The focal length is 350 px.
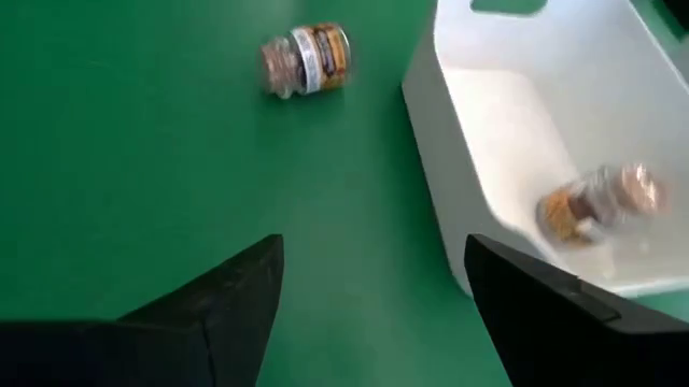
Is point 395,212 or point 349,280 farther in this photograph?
point 395,212

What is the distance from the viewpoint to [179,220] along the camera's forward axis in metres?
0.19

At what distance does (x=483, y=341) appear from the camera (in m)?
0.20

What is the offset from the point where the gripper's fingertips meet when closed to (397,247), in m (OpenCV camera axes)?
(0.021, 0.013, 0.100)

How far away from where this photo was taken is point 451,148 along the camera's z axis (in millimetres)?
191

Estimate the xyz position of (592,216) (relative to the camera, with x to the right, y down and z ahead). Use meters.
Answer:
(0.143, 0.013, 0.201)

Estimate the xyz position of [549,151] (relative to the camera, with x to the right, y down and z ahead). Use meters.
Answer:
(0.156, -0.033, 0.266)

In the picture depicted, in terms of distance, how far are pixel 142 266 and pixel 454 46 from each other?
25.0 centimetres

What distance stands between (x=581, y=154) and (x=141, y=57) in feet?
1.03

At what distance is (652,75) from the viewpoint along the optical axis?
211 mm

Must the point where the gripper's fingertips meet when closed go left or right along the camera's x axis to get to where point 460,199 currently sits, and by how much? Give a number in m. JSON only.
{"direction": "right", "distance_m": 0.051}

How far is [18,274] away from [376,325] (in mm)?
174

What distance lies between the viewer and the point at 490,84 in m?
0.28

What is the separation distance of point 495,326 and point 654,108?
21.1cm

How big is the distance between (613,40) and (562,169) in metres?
0.09

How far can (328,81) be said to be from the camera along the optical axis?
0.727 ft

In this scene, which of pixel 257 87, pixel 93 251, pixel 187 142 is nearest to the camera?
pixel 93 251

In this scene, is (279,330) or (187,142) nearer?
(279,330)

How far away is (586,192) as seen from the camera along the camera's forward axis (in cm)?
20.4

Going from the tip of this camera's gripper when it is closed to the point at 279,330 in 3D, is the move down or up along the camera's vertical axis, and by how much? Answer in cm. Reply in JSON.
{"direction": "down", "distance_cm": 5.0}

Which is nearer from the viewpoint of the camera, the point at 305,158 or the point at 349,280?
the point at 349,280

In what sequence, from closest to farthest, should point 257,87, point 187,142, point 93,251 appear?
point 93,251, point 187,142, point 257,87

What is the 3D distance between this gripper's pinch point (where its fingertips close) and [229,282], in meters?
0.05

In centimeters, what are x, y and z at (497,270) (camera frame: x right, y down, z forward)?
(3.9, 1.9, 8.8)

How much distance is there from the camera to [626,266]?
0.22 meters

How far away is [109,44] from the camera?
224 mm

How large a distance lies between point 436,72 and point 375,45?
0.10 meters
